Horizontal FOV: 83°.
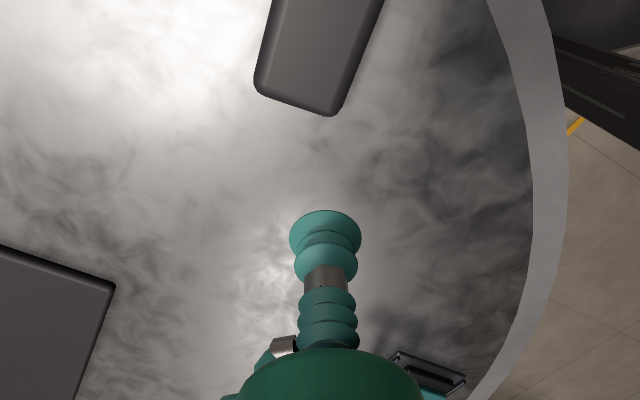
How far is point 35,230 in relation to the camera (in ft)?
1.510

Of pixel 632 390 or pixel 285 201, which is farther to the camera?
pixel 632 390

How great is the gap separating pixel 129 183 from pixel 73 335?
0.302 m

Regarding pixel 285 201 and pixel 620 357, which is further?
pixel 620 357

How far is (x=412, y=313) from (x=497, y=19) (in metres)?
0.407

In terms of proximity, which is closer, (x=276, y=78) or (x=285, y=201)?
(x=276, y=78)

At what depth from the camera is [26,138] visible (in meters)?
0.390

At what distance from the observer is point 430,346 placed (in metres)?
0.601

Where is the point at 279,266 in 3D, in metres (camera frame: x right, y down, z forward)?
(-0.056, 0.091, 0.497)

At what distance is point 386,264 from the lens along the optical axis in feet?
1.628

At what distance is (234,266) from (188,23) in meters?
0.303

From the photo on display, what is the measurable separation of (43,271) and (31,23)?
0.312 metres

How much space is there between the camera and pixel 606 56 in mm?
722

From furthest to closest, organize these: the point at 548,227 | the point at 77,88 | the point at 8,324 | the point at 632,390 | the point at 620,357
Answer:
the point at 632,390
the point at 620,357
the point at 8,324
the point at 548,227
the point at 77,88

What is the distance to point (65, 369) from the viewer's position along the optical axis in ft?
1.972

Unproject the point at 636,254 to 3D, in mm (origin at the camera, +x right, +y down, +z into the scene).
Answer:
(1536, 265, 1755)

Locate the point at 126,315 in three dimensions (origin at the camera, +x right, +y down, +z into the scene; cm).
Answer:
(-29.6, 17.7, 55.3)

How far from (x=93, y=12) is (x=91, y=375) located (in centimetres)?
61.2

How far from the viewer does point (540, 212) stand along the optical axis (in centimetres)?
44.8

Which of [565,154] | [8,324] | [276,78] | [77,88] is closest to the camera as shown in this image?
[276,78]

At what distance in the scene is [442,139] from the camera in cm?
39.3

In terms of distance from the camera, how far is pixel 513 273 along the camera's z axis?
1.664ft

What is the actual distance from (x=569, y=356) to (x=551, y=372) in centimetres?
18.0
